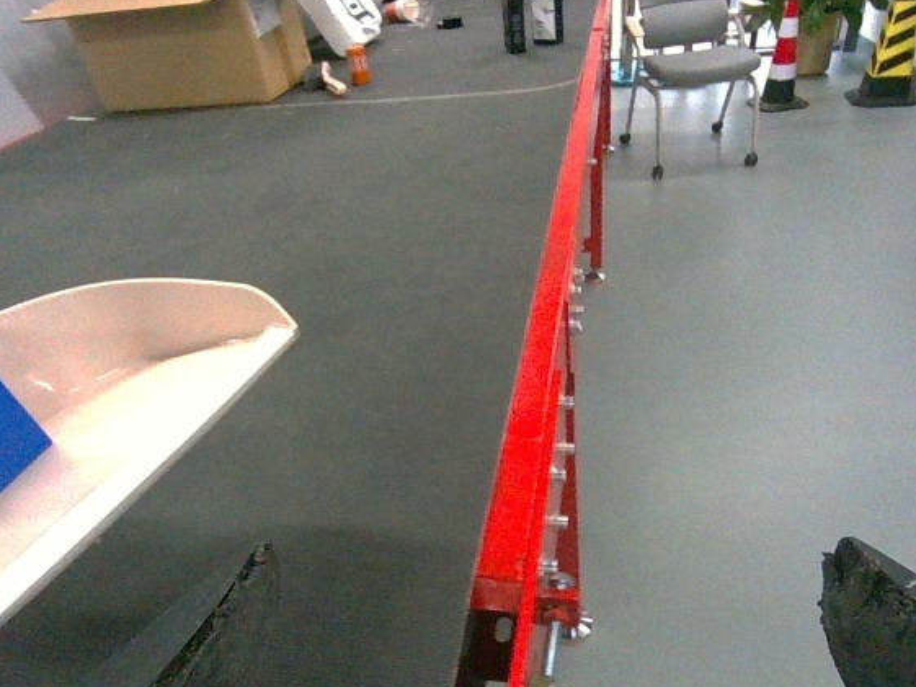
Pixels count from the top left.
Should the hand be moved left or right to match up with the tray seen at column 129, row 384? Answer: Looks like left.
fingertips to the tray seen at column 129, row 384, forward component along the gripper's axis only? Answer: 10.2 inches from the fingertips.
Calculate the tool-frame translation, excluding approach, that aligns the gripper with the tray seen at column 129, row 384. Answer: It's 8.8 inches left and 4.6 inches down in the gripper's frame.
